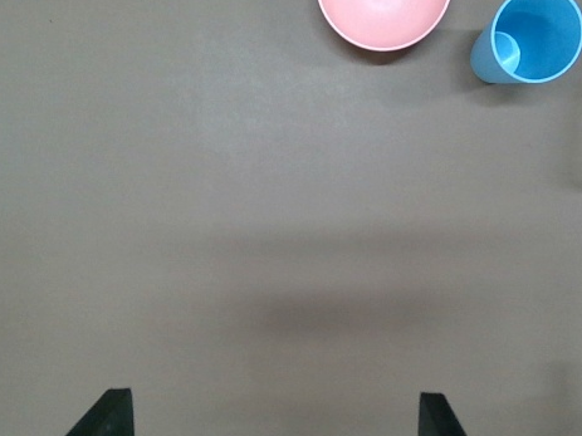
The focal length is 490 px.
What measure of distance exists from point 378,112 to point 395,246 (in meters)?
0.15

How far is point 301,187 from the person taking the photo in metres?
0.55

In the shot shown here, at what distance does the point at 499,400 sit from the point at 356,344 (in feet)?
0.62

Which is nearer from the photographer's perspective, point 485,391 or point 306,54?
point 306,54

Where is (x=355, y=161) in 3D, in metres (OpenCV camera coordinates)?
(0.072, -0.063, 0.546)

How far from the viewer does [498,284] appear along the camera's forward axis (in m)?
0.56

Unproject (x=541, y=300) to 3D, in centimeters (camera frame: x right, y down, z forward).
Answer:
(29.4, 9.8, 55.5)

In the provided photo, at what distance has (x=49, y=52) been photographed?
549 millimetres

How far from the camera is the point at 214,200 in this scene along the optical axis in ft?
1.84

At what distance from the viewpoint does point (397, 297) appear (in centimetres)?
56.4

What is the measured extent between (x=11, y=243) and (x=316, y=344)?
378 mm

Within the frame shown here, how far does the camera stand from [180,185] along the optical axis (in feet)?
1.84

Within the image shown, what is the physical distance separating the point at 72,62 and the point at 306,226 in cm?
31.8

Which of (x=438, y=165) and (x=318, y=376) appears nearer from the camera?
(x=438, y=165)

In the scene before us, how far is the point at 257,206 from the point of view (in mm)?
559

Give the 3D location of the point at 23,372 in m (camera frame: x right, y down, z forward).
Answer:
(-0.328, 0.190, 0.604)

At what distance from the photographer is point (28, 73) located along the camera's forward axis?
0.55 metres

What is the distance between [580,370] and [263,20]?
21.63 inches

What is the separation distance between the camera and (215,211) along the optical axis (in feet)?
1.84

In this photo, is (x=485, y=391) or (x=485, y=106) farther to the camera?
(x=485, y=391)

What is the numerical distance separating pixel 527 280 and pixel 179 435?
462 millimetres
